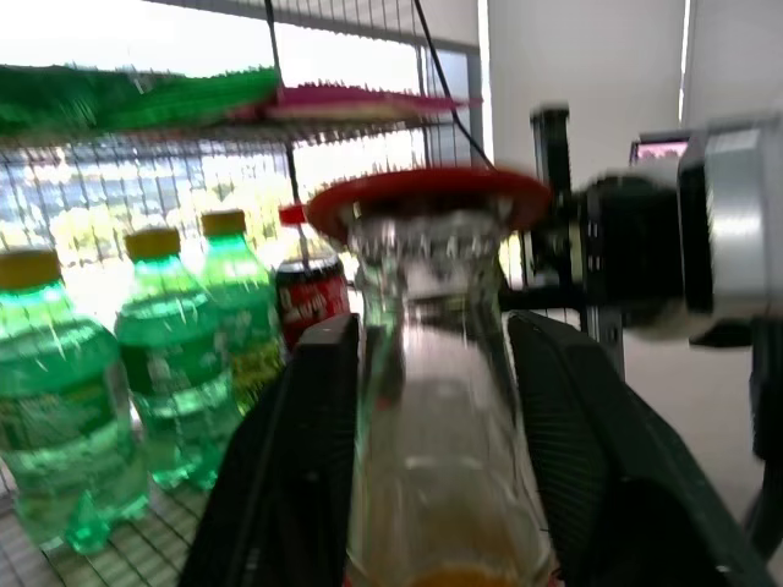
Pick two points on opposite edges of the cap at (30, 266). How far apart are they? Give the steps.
Physical size ~ 1.8 cm
Edges: (30, 248), (30, 286)
Size in the image = 286 - 248 = 38 px
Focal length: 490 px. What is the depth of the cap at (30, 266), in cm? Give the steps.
Depth = focal length * physical size / size in the image = 490 * 1.8 / 38 = 23.2 cm
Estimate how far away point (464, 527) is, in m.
0.088
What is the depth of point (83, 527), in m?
0.255
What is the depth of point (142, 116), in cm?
16.8
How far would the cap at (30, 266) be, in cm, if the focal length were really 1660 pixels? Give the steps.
Depth = focal length * physical size / size in the image = 1660 * 1.8 / 38 = 78.6 cm
